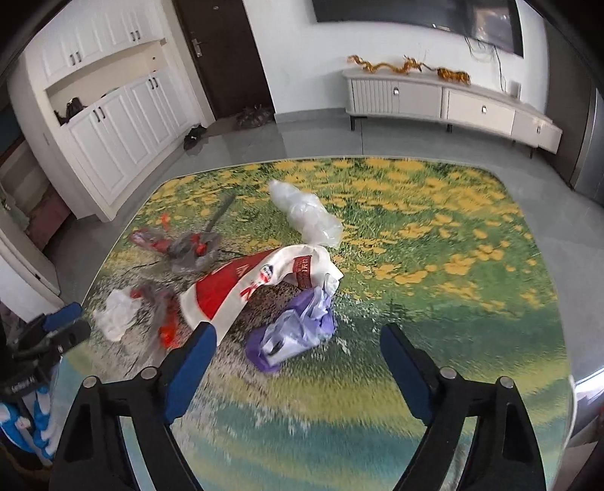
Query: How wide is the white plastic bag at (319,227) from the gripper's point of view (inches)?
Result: approximately 1.4 in
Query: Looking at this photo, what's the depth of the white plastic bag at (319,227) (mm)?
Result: approximately 176 mm
